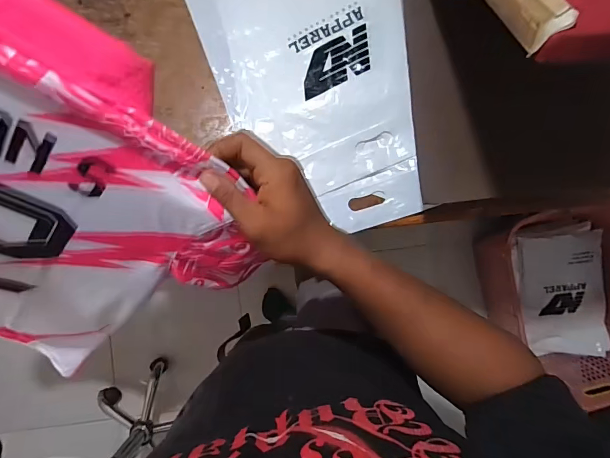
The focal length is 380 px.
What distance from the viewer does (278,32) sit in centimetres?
69.9

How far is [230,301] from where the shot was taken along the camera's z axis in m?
1.47

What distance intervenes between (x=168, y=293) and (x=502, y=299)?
3.928ft

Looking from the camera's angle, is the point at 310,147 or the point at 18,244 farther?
the point at 310,147

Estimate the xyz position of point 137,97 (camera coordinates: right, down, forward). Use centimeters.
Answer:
(-12.6, -9.9, 28.7)

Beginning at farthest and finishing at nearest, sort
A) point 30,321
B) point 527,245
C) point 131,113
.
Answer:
point 527,245 → point 30,321 → point 131,113

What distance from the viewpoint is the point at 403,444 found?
255mm

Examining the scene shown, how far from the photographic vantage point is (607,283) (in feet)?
4.33

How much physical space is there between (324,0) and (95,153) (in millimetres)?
545

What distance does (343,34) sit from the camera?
2.215ft

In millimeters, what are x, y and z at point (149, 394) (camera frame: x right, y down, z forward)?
(-530, 562, 1301)

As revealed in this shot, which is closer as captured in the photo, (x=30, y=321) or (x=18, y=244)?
(x=18, y=244)

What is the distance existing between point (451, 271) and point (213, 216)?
128.2 cm

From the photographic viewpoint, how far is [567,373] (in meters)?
1.40

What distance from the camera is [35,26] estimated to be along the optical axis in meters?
0.24

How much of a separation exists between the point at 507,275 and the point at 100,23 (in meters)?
1.23

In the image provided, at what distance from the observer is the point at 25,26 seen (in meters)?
0.24

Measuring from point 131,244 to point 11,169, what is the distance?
120 millimetres

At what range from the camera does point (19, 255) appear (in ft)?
1.36

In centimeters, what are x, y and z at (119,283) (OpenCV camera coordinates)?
(-22.4, 6.6, 46.0)

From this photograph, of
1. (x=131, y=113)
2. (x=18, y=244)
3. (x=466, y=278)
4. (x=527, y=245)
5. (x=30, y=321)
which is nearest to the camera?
(x=131, y=113)

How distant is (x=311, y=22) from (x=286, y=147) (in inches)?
8.89
